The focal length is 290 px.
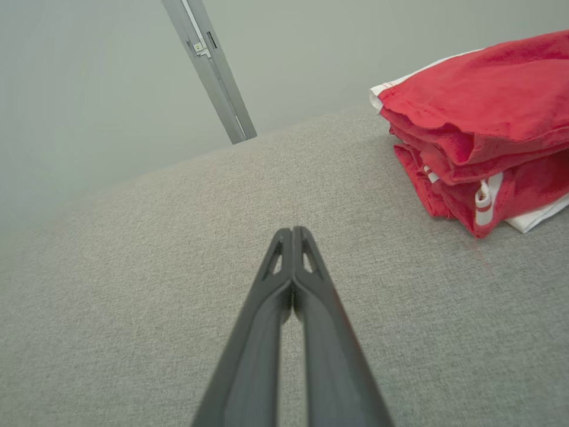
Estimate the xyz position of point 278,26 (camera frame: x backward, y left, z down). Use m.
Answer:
(-0.621, 0.012, -0.400)

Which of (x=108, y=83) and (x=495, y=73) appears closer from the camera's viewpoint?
(x=495, y=73)

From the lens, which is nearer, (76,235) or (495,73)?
(495,73)

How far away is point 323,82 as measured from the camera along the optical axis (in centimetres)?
69.4

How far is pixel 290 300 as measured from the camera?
3.18 inches

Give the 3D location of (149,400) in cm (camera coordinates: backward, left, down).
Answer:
(-18.5, 8.6, 11.9)

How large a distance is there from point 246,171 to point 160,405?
0.805 feet

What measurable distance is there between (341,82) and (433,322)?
25.58 inches

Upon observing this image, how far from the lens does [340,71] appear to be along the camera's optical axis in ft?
2.22

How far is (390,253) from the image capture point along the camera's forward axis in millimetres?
203

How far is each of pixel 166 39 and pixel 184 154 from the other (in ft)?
0.92

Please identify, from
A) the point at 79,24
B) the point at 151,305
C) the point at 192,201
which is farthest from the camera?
the point at 79,24

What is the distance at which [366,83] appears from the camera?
69.2 centimetres

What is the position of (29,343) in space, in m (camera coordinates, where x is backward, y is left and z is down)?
(-0.258, 0.232, 0.119)

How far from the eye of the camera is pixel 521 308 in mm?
154

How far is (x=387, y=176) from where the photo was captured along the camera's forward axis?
10.31 inches

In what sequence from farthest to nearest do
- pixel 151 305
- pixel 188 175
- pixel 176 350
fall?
pixel 188 175 → pixel 151 305 → pixel 176 350

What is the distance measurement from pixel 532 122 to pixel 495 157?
0.03 m

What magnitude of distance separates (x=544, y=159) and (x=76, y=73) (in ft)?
2.84

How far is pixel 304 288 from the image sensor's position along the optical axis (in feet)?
0.25

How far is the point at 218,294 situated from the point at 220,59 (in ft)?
2.00

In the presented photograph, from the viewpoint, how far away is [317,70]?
0.68m

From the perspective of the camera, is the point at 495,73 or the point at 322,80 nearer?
the point at 495,73
